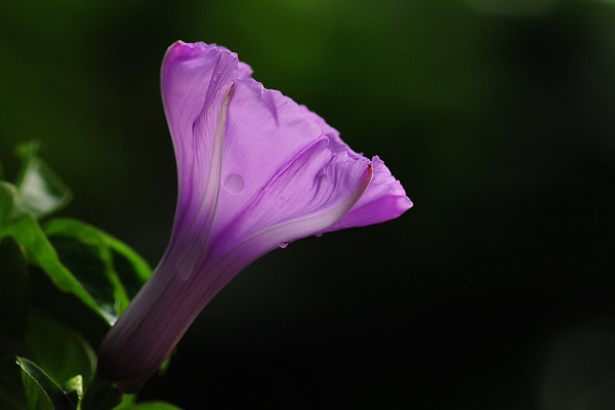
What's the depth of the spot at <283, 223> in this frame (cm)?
I'd say 17.1 centimeters.
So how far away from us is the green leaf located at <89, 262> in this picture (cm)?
It's 19.3 centimeters away.
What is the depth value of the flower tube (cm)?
Roughly 17.1 centimeters from the viewpoint.
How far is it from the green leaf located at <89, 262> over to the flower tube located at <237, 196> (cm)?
It's about 3.9 centimeters.
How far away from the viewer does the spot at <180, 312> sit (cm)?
About 17.2 centimeters from the camera.
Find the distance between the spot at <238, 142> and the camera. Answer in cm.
Somewhere near 16.9 centimeters.
